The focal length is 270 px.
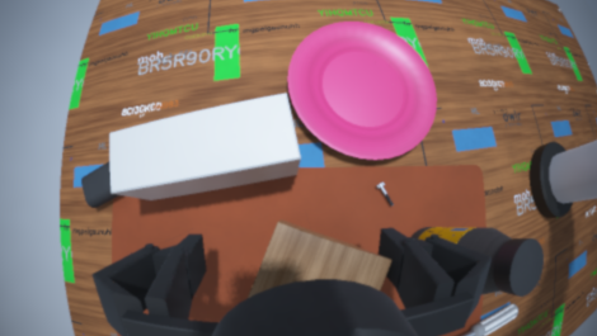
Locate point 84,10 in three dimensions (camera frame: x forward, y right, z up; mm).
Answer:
(1158, -1438, 1051)

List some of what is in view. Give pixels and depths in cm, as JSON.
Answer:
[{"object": "plate", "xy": [362, 90], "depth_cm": 23.0}, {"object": "bolt", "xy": [381, 187], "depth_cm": 21.3}, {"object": "screwdriver", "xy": [479, 329], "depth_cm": 18.3}, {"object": "charger", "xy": [98, 187], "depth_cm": 18.7}, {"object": "bottle", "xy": [508, 258], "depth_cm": 9.9}, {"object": "block", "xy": [206, 150], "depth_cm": 15.4}]

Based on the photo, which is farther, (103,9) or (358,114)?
(103,9)

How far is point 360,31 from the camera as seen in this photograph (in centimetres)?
23.4

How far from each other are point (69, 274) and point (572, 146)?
25.40 inches

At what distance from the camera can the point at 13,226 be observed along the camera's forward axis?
886 mm

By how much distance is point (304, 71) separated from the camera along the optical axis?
0.731 feet

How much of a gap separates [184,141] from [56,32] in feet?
6.823

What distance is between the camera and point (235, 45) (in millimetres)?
239

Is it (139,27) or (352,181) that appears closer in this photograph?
(352,181)

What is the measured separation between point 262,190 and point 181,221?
74 mm

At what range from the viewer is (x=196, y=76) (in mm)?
231

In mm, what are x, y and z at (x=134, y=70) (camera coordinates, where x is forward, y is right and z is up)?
(230, -173, 102)

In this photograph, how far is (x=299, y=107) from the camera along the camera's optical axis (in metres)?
0.214

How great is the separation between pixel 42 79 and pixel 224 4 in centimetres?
176.4

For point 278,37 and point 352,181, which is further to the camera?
point 278,37

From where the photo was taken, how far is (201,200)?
0.687 ft

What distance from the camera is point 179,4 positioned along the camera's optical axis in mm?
248
